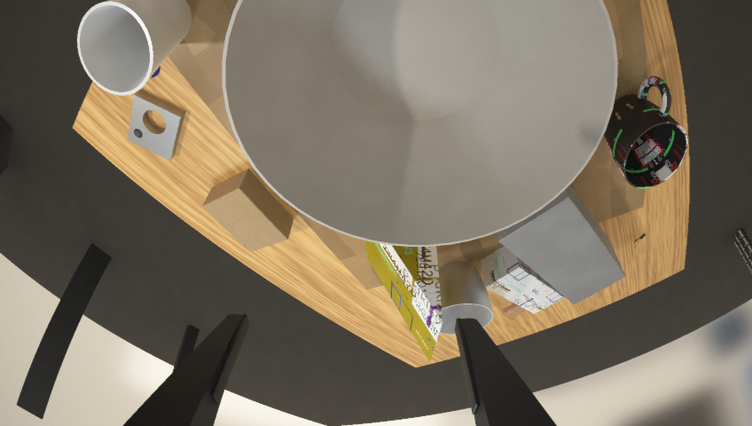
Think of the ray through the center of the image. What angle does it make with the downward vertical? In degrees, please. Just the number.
45

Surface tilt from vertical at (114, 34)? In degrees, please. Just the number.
8

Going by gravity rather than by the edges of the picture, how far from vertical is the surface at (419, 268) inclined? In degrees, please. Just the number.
0

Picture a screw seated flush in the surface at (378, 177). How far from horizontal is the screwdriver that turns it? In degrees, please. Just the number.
24

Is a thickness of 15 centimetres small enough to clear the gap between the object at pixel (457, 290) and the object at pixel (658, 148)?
Yes

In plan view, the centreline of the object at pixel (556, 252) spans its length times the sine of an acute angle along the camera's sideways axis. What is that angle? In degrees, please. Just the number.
51

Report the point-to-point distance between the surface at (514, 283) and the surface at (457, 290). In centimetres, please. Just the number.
8

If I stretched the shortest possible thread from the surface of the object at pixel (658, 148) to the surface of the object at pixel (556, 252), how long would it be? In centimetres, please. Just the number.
6

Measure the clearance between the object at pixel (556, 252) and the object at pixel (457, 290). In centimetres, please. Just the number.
8

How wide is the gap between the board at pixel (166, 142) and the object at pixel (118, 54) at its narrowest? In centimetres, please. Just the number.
6

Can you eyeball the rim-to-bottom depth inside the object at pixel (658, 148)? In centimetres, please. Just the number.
6

